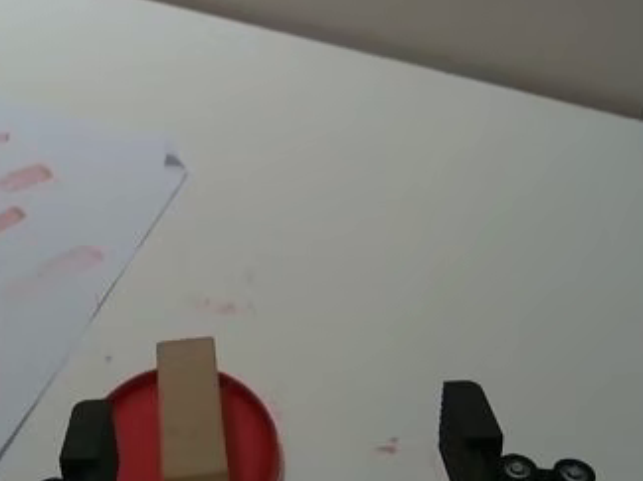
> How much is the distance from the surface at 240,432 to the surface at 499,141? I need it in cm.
roughly 19 centimeters
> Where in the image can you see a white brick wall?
can't see any white brick wall
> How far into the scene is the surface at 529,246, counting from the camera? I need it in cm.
roughly 33 centimeters
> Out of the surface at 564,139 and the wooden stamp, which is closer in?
the wooden stamp
